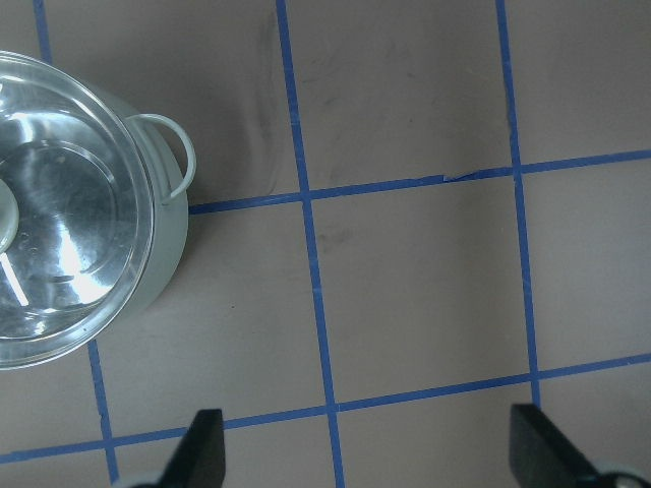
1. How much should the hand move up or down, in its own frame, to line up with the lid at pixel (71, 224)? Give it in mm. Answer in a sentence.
In gripper coordinates, the vertical correction needed to align with the lid at pixel (71, 224) is 50 mm up.
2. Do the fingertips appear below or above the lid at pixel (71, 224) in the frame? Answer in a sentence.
In the frame, the fingertips are below the lid at pixel (71, 224).
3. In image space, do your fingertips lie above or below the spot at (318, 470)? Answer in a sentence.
In the frame, the fingertips are above the spot at (318, 470).
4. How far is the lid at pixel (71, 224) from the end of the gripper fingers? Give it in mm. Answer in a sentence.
The gap between the jaw tips and the lid at pixel (71, 224) is about 397 mm.
